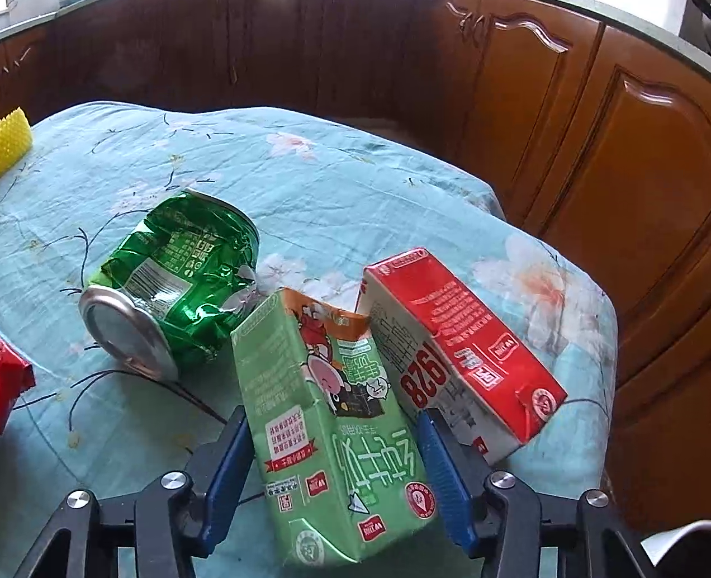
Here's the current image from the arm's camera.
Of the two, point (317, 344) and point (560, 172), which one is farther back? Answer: point (560, 172)
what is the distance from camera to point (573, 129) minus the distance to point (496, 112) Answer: about -227 mm
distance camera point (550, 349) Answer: about 163 mm
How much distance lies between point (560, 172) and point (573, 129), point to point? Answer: about 103 mm
